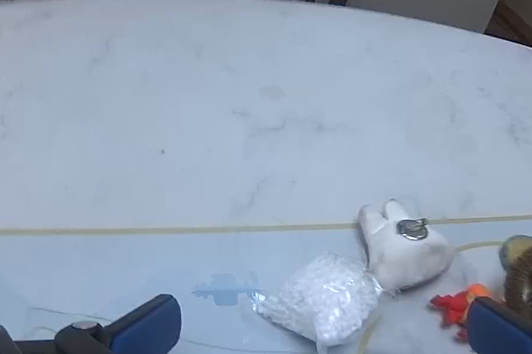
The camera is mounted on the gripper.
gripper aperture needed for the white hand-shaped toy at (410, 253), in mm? The white hand-shaped toy at (410, 253) measures 43 mm across.
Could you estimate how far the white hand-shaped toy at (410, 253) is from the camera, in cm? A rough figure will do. The white hand-shaped toy at (410, 253) has a depth from the camera of 23 cm.
